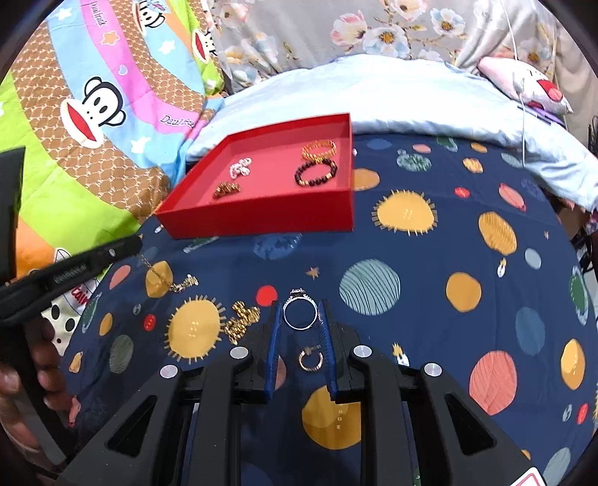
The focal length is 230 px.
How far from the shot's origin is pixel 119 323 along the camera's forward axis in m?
0.210

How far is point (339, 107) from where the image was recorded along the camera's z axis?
40.0 cm

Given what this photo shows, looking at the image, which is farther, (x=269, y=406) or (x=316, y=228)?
(x=316, y=228)

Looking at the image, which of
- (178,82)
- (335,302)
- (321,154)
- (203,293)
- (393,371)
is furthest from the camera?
(178,82)

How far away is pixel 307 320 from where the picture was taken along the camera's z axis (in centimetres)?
17.4

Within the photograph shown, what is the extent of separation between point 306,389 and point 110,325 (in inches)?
10.11

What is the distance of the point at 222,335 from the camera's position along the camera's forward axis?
179mm

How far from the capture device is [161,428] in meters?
0.040

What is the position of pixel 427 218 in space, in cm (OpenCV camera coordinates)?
(12.9, -3.3, 20.8)

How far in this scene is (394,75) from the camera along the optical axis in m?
0.610

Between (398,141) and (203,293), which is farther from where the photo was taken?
(398,141)

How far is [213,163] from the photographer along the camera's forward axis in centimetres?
36.6

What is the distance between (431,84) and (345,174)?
62.7cm

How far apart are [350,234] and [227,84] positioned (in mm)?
1073

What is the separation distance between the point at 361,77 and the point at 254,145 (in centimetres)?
56.5

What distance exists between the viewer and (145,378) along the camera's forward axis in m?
0.160

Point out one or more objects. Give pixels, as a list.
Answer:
- gold hoop earring [310,360]
- silver ring [299,313]
- gold chain [240,321]

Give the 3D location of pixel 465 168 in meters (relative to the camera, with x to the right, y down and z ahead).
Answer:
(0.236, -0.119, 0.252)
